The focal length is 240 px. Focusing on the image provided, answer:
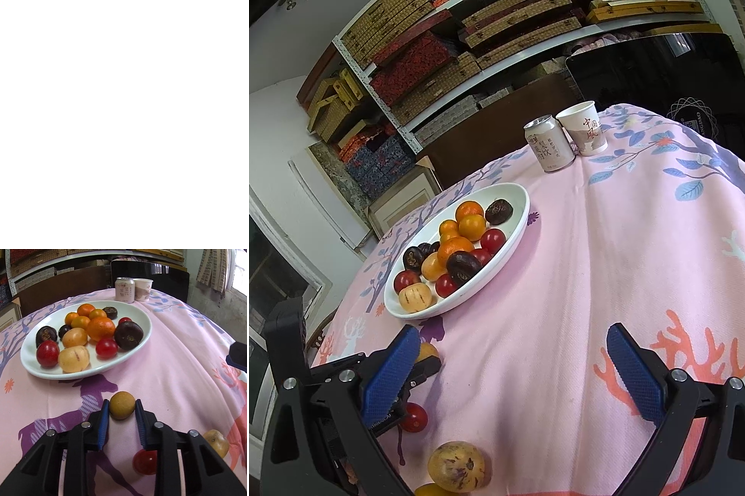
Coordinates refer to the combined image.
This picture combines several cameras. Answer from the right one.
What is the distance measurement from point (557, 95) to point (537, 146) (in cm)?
78.6

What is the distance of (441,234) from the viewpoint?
0.36 meters

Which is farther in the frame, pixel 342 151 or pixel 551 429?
pixel 342 151

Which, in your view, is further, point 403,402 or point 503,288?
point 503,288

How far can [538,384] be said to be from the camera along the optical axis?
144mm

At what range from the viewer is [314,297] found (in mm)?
1112

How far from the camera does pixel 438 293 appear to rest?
259 millimetres

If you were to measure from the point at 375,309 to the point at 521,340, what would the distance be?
12.84 inches

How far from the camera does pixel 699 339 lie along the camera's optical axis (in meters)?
0.10

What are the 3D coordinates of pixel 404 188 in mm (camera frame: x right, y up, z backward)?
(-548, 355, -1298)

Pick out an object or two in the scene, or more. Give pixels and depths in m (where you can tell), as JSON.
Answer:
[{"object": "plate", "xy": [519, 206]}, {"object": "tomato", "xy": [414, 418], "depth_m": 0.155}, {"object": "yellow fruit", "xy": [456, 465]}]

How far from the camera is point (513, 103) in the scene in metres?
0.96

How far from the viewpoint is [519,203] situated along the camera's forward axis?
1.026 ft

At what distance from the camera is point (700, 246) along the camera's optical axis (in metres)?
0.13

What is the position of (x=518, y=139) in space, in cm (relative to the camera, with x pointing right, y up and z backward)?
(9.7, 53.3, -106.0)

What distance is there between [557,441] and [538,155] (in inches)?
15.39

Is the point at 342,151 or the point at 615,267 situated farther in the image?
the point at 342,151

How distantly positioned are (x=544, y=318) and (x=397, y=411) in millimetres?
139
